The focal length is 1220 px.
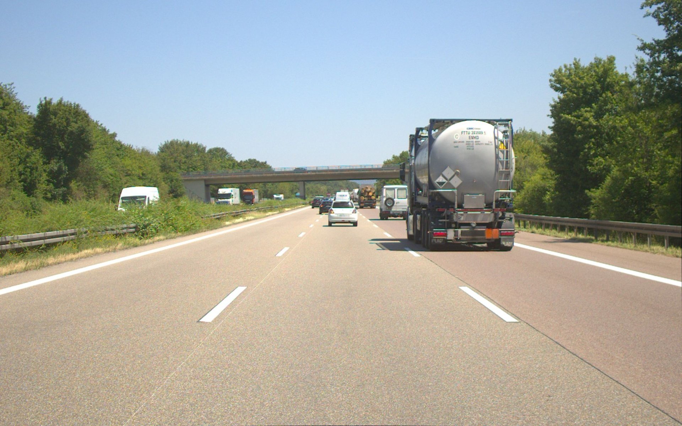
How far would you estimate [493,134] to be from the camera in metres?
34.6

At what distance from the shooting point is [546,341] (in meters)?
13.0

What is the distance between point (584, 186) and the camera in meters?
63.0

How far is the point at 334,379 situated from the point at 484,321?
5.09 meters

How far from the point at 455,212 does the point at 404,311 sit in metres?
18.9

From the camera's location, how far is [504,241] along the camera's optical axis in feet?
114

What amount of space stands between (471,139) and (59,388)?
84.5ft

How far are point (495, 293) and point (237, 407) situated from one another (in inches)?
435

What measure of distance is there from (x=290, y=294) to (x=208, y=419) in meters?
10.8

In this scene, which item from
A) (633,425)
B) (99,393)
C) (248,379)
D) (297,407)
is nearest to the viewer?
(633,425)

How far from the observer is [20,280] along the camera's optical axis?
74.5 ft

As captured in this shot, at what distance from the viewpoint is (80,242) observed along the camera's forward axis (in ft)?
114

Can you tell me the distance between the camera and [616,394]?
949cm

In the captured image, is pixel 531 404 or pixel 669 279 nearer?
pixel 531 404

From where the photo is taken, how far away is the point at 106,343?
12.8m

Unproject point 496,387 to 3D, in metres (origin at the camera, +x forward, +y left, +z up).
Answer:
(9.86, -1.27, -1.44)

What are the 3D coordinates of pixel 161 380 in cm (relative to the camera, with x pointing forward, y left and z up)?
(1013, 148, -142)

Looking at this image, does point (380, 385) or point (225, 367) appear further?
point (225, 367)

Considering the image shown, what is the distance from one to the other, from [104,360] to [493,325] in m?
5.25

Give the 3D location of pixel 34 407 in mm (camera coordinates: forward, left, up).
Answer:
(8804, 2198, -1431)

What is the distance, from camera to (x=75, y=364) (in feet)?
36.7

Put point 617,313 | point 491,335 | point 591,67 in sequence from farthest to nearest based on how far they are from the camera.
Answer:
point 591,67 > point 617,313 > point 491,335
